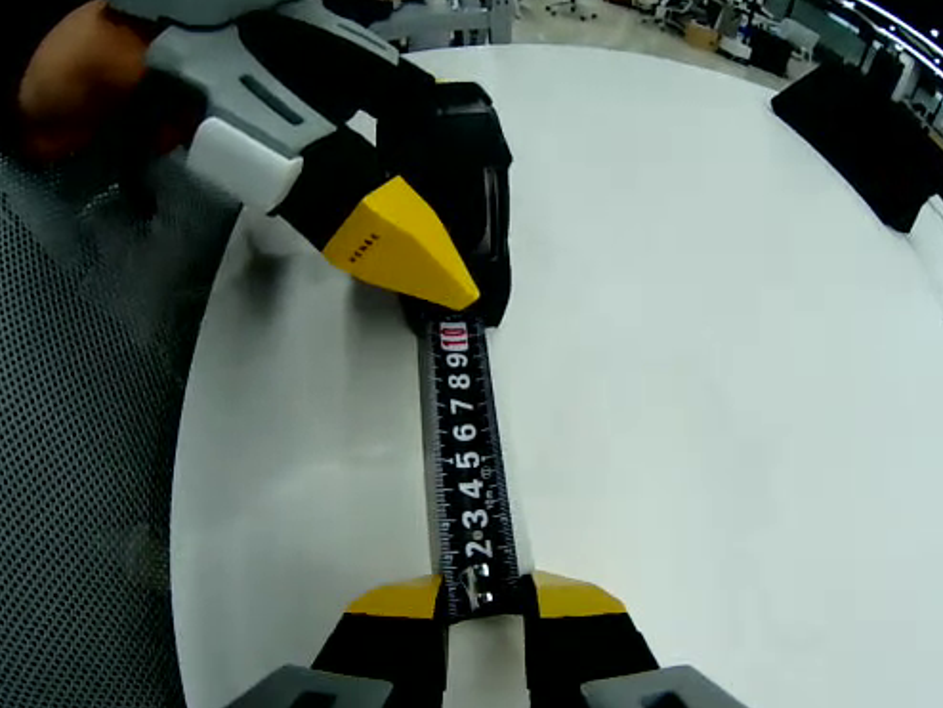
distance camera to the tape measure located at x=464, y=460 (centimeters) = 13
